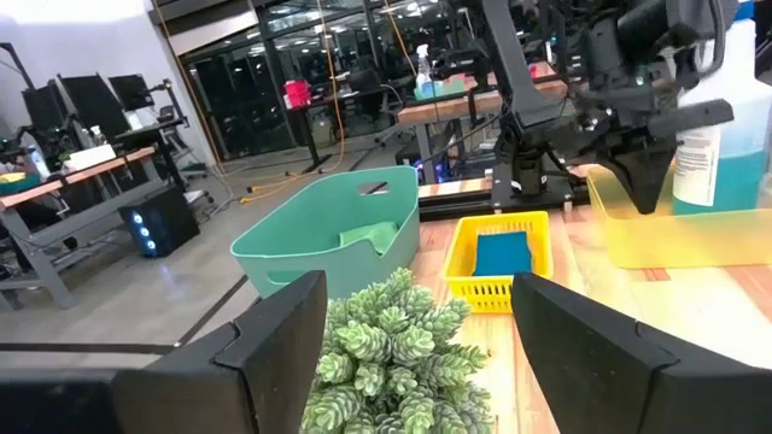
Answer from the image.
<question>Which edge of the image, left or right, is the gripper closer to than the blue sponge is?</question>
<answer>left</answer>
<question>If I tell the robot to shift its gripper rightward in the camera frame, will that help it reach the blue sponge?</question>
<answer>yes</answer>
